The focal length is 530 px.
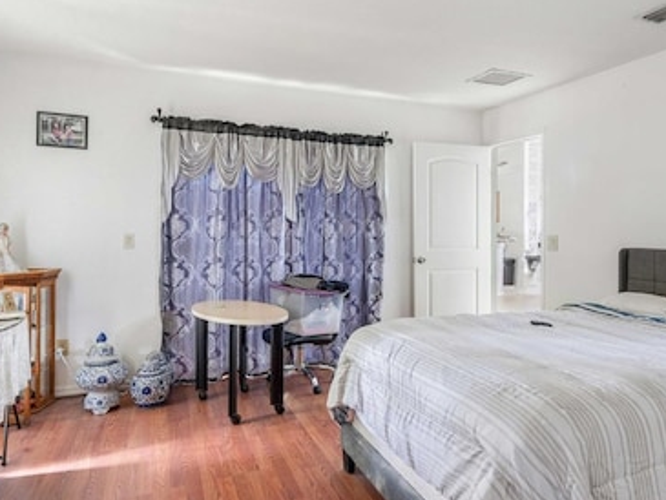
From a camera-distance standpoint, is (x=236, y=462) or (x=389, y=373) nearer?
(x=389, y=373)

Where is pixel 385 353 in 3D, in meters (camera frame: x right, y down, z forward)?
(0.25, 0.45, 2.37)

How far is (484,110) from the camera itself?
17.4 feet

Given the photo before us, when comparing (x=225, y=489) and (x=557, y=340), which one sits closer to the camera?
(x=557, y=340)

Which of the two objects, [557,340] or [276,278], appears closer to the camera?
[557,340]

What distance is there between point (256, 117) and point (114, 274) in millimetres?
1672

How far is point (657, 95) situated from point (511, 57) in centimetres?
103

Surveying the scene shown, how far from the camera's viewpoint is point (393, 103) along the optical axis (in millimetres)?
4994

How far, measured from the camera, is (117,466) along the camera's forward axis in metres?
3.08

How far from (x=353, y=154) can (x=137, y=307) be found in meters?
2.16

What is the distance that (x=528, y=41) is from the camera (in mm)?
3222

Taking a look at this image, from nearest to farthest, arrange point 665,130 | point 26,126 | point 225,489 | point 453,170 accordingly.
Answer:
point 225,489
point 665,130
point 26,126
point 453,170

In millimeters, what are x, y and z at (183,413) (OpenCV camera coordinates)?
(-987, 1112, 3893)

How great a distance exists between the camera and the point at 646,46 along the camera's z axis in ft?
10.5

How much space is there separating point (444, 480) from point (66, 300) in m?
3.48

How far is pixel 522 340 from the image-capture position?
7.65ft

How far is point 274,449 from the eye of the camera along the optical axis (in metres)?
3.19

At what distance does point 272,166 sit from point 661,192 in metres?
3.01

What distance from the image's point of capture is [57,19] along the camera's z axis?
3.35 m

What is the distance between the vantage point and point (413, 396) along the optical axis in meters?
2.03

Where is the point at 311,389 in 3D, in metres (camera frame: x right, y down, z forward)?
(-0.14, 1.10, 4.33)

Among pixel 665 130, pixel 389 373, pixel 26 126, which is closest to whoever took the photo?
pixel 389 373

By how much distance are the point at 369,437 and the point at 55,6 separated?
2.85 meters
